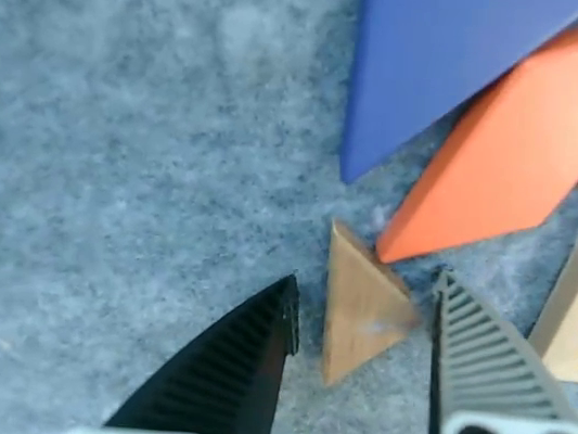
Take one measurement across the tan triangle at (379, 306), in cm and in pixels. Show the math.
Physical span ~ 2.2 cm
Edge pixels: (327, 302), (416, 309)
Span in the image = sqrt((416 - 327)**2 + (309 - 302)**2) = 89 px
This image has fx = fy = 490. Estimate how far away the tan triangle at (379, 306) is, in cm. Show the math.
Depth = focal length * physical span / span in the image = 490 * 2.2 / 89 = 12.1 cm
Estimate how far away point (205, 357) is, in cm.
9.6
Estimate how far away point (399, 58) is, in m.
0.082
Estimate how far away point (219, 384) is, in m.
0.091
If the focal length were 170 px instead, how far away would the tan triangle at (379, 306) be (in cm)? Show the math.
Depth = focal length * physical span / span in the image = 170 * 2.2 / 89 = 4.2 cm
